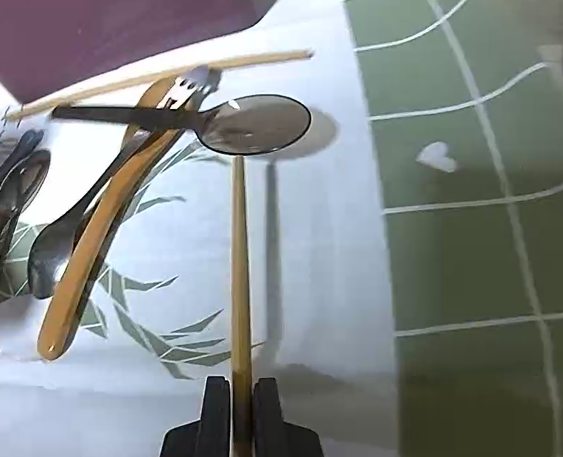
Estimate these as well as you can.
Operator: Of the two, the point at (334, 370) and the point at (87, 240), which one is farther back?
Robot: The farther one is the point at (87, 240).
Operator: Which object, the point at (494, 127) or the point at (97, 104), has more distance to the camera?
Robot: The point at (97, 104), it's more distant.
Operator: Q: distance between the point at (87, 240) and the point at (97, 104) (mm)?
Robot: Around 100 millimeters, point to point.
Operator: From the camera, how far is the point at (201, 214) (mm)?
Robot: Estimated at 175 millimeters.
Operator: What's the distance between the point at (494, 127) and the point at (391, 110) (mm)?
Robot: Best guess: 45 millimeters.
